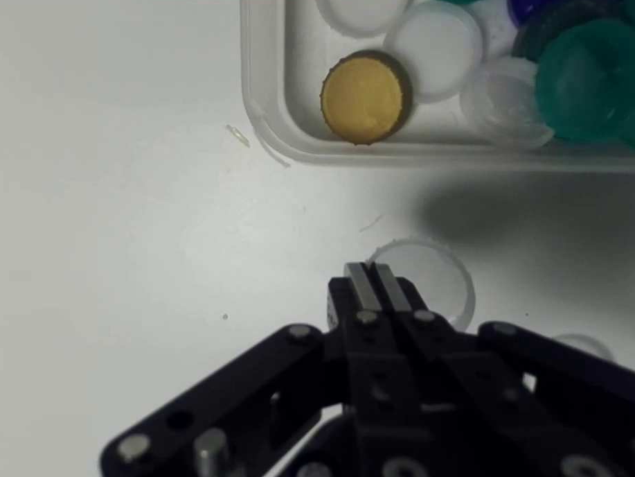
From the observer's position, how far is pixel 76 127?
0.806 ft

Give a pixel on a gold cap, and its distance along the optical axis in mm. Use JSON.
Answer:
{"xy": [361, 98], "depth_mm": 204}

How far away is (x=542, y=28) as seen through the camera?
18.2 centimetres

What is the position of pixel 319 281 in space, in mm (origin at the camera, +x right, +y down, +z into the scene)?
(1, 22, 246)

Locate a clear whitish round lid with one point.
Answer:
(431, 270)

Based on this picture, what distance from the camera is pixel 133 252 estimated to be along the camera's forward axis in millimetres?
258

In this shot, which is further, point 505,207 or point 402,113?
point 505,207

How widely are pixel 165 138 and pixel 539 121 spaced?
17.2cm

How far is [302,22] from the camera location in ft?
0.71

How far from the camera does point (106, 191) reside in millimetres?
252

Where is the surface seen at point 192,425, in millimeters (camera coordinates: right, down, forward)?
(-24, 36, 88)

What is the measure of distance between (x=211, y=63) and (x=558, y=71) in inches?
5.84

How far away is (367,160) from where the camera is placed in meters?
0.23

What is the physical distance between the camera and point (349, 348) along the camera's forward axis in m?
0.11

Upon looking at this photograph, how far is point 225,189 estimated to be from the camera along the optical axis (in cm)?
24.2

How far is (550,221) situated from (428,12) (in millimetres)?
106

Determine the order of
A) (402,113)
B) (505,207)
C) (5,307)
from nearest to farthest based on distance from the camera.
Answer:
(402,113)
(505,207)
(5,307)

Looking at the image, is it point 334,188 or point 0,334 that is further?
point 0,334

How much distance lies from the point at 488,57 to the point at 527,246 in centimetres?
8.6

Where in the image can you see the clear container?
(266, 76)
